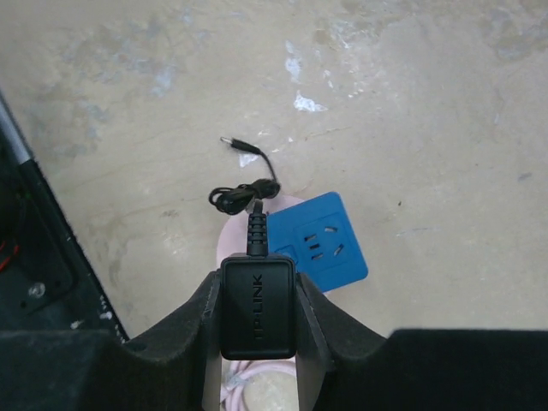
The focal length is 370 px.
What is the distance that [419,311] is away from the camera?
1.027 feet

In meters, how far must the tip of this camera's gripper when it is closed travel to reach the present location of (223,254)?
0.183

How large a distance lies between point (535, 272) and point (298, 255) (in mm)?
210

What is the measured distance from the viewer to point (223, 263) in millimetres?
126

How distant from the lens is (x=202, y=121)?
341 millimetres

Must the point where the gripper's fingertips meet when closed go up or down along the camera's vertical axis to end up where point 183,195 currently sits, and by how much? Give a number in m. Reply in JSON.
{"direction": "up", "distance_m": 0.037}

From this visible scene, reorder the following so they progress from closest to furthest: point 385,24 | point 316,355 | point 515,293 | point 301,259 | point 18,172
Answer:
1. point 316,355
2. point 301,259
3. point 515,293
4. point 385,24
5. point 18,172

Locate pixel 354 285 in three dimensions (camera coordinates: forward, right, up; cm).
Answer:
(32.0, 6.9, -6.9)

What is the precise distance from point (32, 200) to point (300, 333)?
0.349 meters

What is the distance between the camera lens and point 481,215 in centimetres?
31.2

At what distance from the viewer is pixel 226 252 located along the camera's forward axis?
0.326 metres

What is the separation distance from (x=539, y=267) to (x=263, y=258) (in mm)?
285

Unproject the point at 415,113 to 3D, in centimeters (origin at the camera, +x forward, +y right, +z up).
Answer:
(32.2, 12.1, 7.9)

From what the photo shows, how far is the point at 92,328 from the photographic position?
0.341m

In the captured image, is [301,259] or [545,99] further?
[545,99]

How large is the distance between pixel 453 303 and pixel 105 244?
31.4 cm

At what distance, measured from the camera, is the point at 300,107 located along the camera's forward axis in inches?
13.09

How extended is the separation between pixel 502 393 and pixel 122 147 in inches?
14.32

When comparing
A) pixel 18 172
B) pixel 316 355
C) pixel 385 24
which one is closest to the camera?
pixel 316 355

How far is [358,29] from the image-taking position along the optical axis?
0.331m

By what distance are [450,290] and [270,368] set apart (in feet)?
0.549

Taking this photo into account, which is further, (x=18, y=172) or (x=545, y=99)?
(x=18, y=172)

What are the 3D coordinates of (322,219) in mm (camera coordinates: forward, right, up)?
(238, 31, -9)

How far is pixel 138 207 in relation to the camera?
0.344 m

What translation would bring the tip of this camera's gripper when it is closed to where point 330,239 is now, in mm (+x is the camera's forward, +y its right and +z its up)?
(90, 41, 7)

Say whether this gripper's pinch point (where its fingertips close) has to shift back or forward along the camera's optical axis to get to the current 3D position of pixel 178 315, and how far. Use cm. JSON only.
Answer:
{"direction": "back", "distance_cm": 5.6}

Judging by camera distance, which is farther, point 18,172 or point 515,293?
point 18,172
